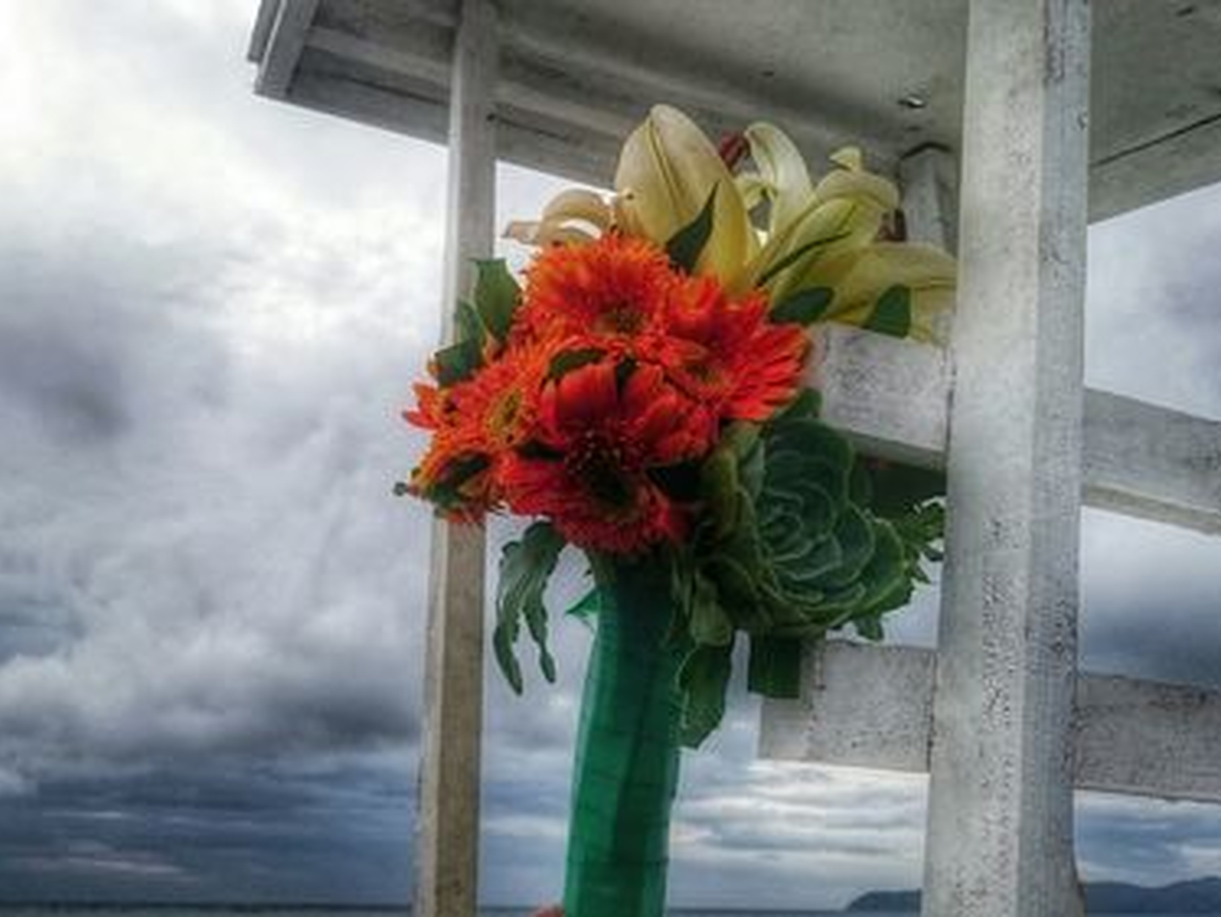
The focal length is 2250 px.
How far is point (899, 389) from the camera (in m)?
1.30
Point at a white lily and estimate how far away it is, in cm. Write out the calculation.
Location: (680, 194)
Opposite edges: (634, 132), (742, 269)
Size in the image = √((742 − 634)² + (269 − 132)²) = 174 px
Actual size ≈ 9.8 cm
Depth = focal length × actual size / size in the image = 2250 × 9.8 / 174 = 126.7 cm
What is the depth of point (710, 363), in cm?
118.9
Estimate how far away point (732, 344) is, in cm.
119.4
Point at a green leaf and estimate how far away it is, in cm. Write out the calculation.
Location: (523, 598)
Opposite edges: (514, 690), (537, 523)
Size in the image = √((537 − 514)² + (690 − 523)²) = 169 px
Actual size ≈ 9.8 cm
Depth = focal length × actual size / size in the image = 2250 × 9.8 / 169 = 130.5 cm
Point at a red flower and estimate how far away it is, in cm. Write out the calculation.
Location: (608, 455)
Opposite edges: (556, 527), (664, 373)
Size in the image = √((664 − 556)² + (527 − 373)²) = 188 px
Actual size ≈ 9.7 cm
Depth = focal length × actual size / size in the image = 2250 × 9.7 / 188 = 116.1 cm
